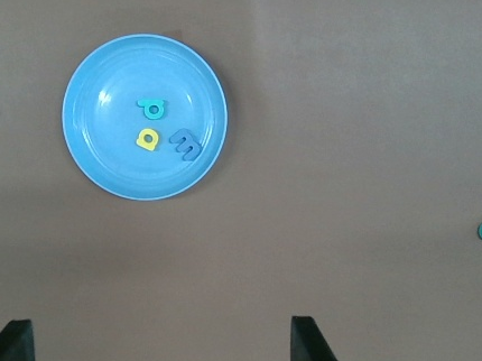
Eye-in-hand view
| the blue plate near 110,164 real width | 20 centimetres |
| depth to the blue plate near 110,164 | 54 centimetres |
